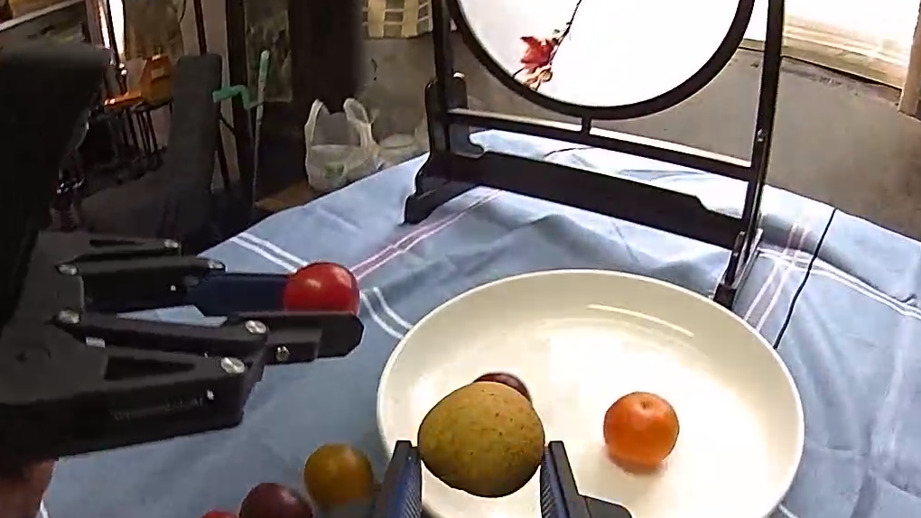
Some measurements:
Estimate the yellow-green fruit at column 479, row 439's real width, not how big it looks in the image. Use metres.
I'd say 0.026 metres.
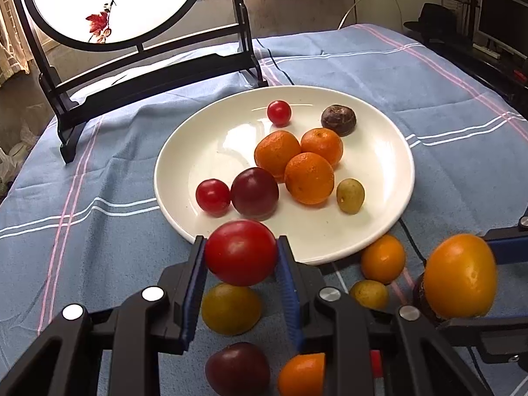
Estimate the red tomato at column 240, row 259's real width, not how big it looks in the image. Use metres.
I'd say 0.030 metres.
